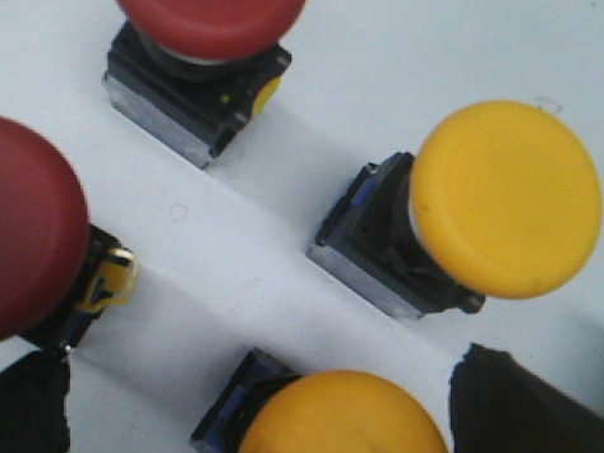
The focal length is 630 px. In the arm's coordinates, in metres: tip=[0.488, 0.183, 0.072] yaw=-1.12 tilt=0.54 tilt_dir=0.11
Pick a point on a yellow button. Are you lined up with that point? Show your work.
Yellow button: at (507, 194)
Spot straight below the gripper: (263, 429)
Gap right in the image ≈ 0.043 m
Gap up in the image ≈ 0.045 m
Image right, in the arm's axes = (cos(yaw), sin(yaw)) = (cos(-1.12), sin(-1.12)) = (0.436, -0.900)
Image up, in the arm's axes = (-sin(yaw), cos(yaw)) = (0.900, 0.436)
Move = gap right × image right + gap up × image up = 0.043 × (0.436, -0.900) + 0.045 × (0.900, 0.436) = (0.059, -0.019) m
Target = tip + move = (0.488, 0.183) + (0.059, -0.019) = (0.547, 0.164) m
Length of the move = √(0.059² + (-0.019)²) = 0.062 m
Lined up (within 0.02 m)? 0.062 ≥ 0.02, so no
